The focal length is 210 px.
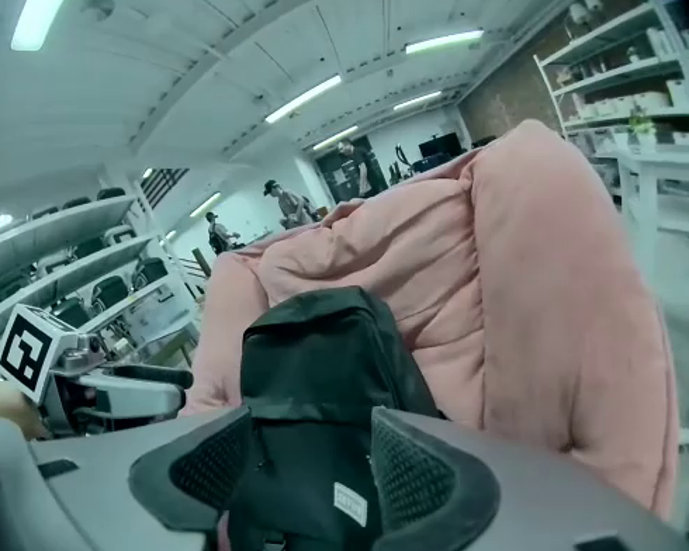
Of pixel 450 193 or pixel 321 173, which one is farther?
pixel 321 173

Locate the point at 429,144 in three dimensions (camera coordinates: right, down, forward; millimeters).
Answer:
(2331, -3511, 5318)

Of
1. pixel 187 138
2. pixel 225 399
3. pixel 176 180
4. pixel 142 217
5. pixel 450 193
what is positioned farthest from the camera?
pixel 176 180

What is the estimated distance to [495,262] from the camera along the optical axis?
0.708ft

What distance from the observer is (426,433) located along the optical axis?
0.206 feet

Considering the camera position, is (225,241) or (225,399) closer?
(225,399)

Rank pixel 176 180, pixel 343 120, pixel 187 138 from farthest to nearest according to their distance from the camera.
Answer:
pixel 343 120 > pixel 176 180 > pixel 187 138

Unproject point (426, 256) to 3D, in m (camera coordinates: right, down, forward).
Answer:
(0.105, -0.025, 0.272)

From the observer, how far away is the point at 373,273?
0.977 feet

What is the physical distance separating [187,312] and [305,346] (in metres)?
2.153

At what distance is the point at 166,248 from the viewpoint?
1.671 meters

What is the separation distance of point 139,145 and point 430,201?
3510 mm

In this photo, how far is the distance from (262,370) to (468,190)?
34.8 centimetres

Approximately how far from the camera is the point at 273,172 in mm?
4402

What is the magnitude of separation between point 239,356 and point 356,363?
0.849 ft

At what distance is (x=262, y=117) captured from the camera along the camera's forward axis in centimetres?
326.8

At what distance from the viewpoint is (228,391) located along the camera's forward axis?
32.2 cm

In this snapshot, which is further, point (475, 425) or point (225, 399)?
point (225, 399)

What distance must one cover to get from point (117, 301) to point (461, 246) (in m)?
2.130

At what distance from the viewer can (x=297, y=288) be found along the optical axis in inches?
13.73

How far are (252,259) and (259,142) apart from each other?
14.853ft

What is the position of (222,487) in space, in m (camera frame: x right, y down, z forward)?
(-0.043, 0.079, 0.047)

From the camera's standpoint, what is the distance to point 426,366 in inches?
10.24
